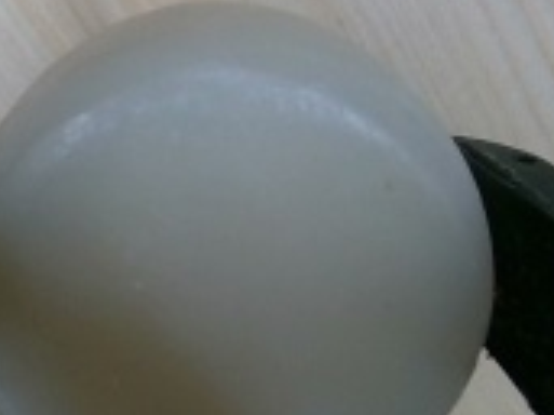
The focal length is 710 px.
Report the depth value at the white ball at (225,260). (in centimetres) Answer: The depth is 7.3 centimetres.
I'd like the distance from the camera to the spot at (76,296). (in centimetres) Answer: The camera is 7.2 centimetres from the spot at (76,296).
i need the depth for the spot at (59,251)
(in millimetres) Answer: The camera is 70 millimetres from the spot at (59,251).
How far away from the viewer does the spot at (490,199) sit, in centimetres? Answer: About 9.3 centimetres.
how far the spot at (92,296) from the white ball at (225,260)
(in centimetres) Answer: Around 1.4 centimetres, point to point.
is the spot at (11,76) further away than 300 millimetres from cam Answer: nope
